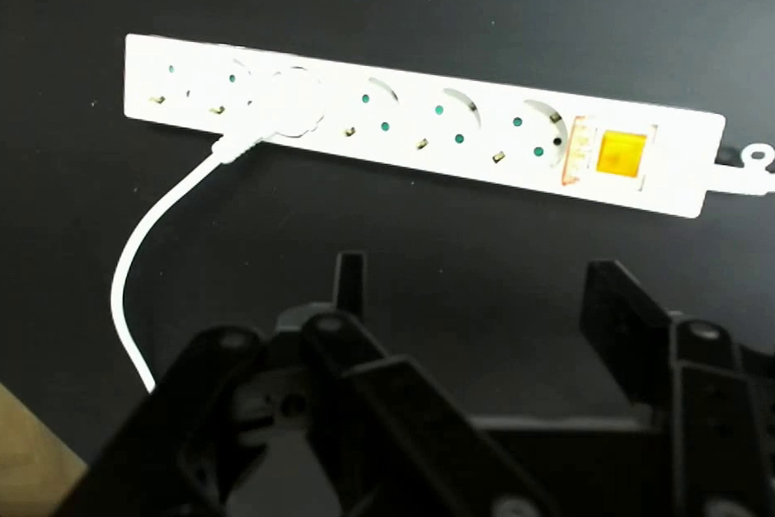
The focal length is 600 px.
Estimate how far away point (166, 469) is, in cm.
8.3
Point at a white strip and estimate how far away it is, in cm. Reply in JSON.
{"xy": [674, 163], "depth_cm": 28.9}
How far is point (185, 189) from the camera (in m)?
0.394
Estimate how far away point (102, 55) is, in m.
0.409
